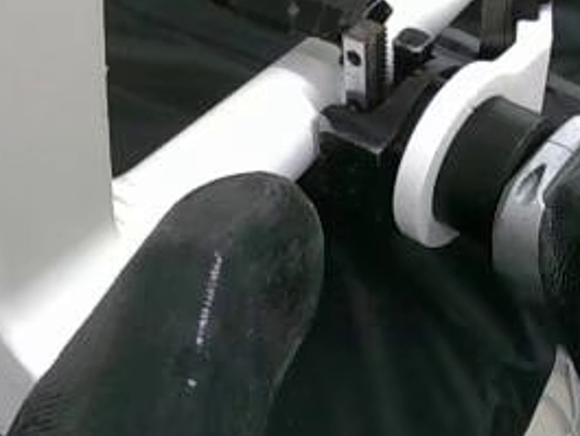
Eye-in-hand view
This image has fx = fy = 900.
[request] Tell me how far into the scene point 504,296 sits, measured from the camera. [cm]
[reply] approx. 30.0 cm
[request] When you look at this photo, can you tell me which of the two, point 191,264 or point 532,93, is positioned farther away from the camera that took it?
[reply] point 532,93
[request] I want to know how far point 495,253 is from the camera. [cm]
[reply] approx. 27.9 cm
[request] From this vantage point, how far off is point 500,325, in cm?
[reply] approx. 29.1 cm
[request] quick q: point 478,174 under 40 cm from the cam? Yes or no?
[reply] yes
